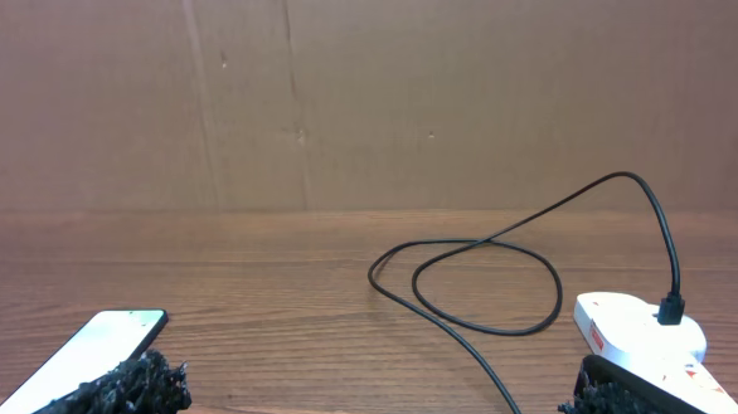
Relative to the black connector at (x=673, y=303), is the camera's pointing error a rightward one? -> no
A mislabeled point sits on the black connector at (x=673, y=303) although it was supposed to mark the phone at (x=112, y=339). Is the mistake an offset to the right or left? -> right
